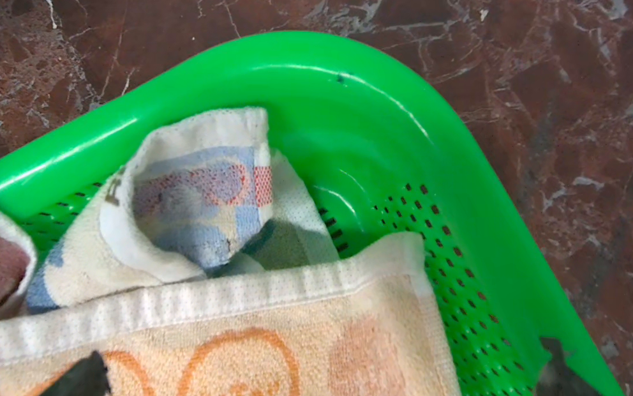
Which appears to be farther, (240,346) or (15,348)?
(240,346)

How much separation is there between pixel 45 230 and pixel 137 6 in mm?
149

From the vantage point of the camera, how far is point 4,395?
16.1cm

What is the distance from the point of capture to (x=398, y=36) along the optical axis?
0.769ft

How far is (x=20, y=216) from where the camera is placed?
15.0 centimetres

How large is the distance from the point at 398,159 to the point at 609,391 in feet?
0.283

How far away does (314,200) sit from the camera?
230 mm

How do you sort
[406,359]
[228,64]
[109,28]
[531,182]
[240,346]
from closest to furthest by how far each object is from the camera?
[228,64]
[406,359]
[240,346]
[531,182]
[109,28]

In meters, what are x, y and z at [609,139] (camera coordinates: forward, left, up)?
(0.223, -0.151, 0.029)

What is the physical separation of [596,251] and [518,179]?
0.048 m

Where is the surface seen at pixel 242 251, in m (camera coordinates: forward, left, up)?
(0.206, 0.034, -0.022)

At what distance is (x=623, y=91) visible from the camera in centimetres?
22.3

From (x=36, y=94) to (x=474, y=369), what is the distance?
0.265m

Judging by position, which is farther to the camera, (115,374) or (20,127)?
(20,127)

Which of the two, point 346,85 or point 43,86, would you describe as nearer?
point 346,85

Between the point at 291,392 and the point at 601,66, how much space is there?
0.711ft

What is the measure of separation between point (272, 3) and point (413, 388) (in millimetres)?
195

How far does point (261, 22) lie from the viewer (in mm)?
241

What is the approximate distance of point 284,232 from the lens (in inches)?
8.84

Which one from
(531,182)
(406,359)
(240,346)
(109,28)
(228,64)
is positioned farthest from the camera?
(109,28)

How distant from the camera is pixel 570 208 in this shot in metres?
0.223

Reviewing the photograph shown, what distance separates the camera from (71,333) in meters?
0.165

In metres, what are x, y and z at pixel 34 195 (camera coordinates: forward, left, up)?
(0.146, 0.095, 0.001)
